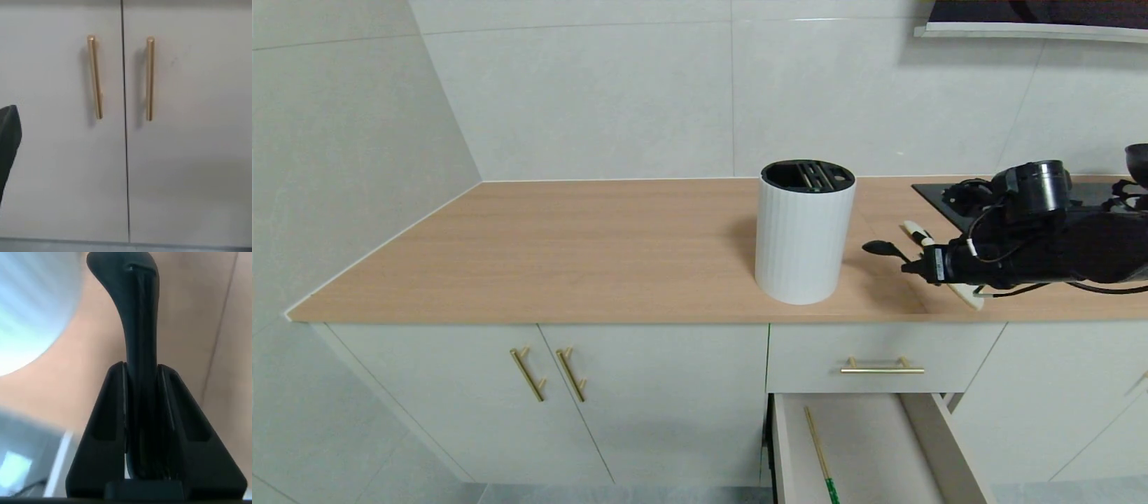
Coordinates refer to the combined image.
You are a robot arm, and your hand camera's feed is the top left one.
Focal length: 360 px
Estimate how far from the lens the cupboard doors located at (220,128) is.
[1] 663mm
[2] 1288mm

1

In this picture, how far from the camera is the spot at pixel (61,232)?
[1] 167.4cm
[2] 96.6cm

2

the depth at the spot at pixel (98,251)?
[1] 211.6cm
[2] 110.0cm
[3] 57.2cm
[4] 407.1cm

2

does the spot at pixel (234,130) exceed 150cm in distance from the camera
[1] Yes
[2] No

2

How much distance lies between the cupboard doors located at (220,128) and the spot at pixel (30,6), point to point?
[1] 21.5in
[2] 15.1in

2

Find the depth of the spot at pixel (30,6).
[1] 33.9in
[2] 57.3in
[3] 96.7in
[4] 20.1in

4

